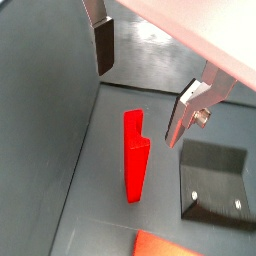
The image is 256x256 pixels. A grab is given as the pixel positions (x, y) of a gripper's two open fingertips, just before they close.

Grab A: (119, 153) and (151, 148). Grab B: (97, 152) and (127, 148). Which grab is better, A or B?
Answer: A

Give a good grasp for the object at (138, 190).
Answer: [[109, 150], [157, 144]]

